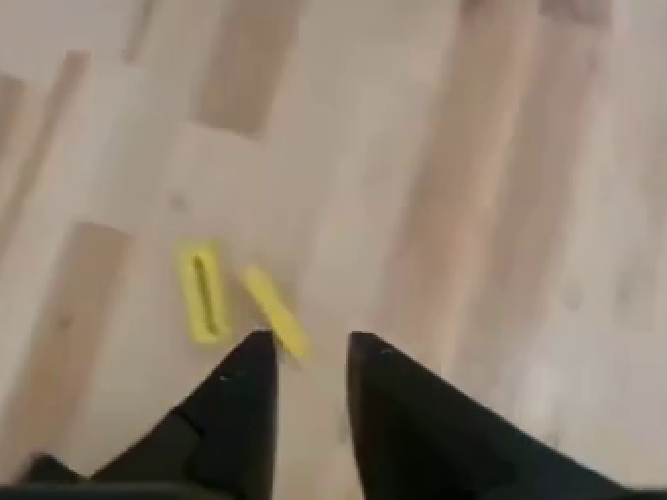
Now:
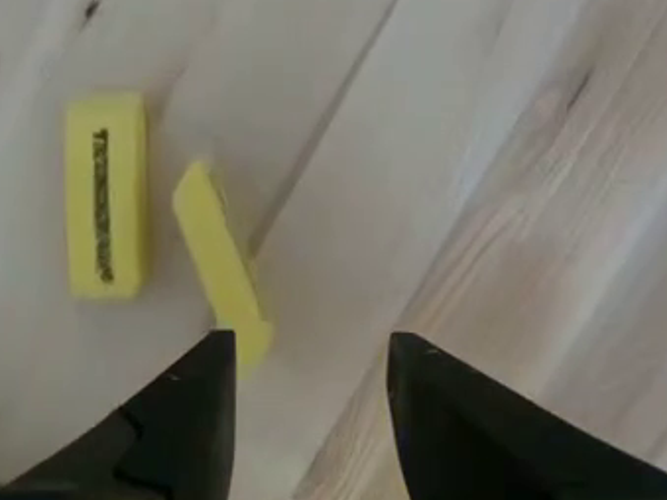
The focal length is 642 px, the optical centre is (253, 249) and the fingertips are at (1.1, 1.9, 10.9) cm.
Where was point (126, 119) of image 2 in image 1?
[209, 251]
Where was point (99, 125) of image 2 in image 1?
[195, 254]
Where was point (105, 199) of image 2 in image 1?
[205, 290]
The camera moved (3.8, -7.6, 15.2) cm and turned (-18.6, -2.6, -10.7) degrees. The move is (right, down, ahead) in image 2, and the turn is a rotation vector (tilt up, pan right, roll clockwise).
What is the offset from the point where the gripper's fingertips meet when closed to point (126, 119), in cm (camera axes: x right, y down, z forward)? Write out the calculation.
Match in image 1: (209, 251)
Lens distortion: small
Corrected for the turn = (209, 251) rotated by (18.6, 2.6, 10.7) degrees = (257, 31)
Disparity in x = 257 - 126 = 131 px
Pixels from centre = 257 - 253 = 4 px
Depth = (focal length * move right - pixels from centre * move ahead) / disparity = (642 * 3.8 - 4 * 15.2) / 131 = (2439.6 - 60.8) / 131 = 2378.8 / 131 = 18.2 cm
Right of the camera = (x - centre x) * depth / focal length = (126 - 253) * 18.2 / 642 = -3.6 cm
Down from the camera = (y - centre y) * depth / focal length = (119 - 249) * 18.2 / 642 = -3.7 cm
Offset = (right, down, depth) - fingertips = (-3.6, -3.7, 18.2) - (1.1, 1.9, 10.9) = (-4.7, -5.6, 7.3) cm
Between the fingers? no
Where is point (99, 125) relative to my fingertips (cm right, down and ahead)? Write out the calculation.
Match in image 1: (195, 254)
Lens distortion: small
Corrected for the turn = (195, 254) rotated by (18.6, 2.6, 10.7) degrees = (242, 31)
Disparity in x = 242 - 99 = 143 px
Pixels from centre = 242 - 253 = -11 px
Depth = (focal length * move right - pixels from centre * move ahead) / disparity = (642 * 3.8 - (-11) * 15.2) / 143 = (2439.6 - (-167.2)) / 143 = 2606.8 / 143 = 18.2 cm
Right of the camera = (x - centre x) * depth / focal length = (99 - 253) * 18.2 / 642 = -4.4 cm
Down from the camera = (y - centre y) * depth / focal length = (125 - 249) * 18.2 / 642 = -3.5 cm
Offset = (right, down, depth) - fingertips = (-4.4, -3.5, 18.2) - (1.1, 1.9, 10.9) = (-5.5, -5.4, 7.3) cm
Between the fingers? no
